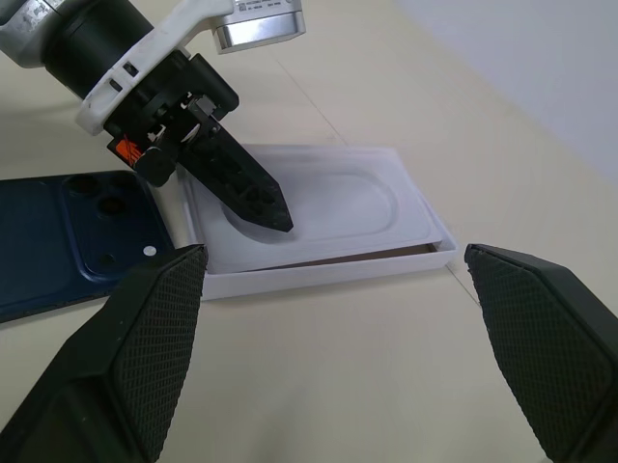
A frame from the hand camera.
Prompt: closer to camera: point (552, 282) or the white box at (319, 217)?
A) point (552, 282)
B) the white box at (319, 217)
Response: A

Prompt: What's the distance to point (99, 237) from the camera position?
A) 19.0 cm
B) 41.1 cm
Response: A

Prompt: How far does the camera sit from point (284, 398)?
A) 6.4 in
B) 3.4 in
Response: A

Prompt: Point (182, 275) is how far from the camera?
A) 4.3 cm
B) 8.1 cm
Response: B

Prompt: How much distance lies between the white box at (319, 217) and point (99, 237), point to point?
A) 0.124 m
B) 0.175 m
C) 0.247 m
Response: A

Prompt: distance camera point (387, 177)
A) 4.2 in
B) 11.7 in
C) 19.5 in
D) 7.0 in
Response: B

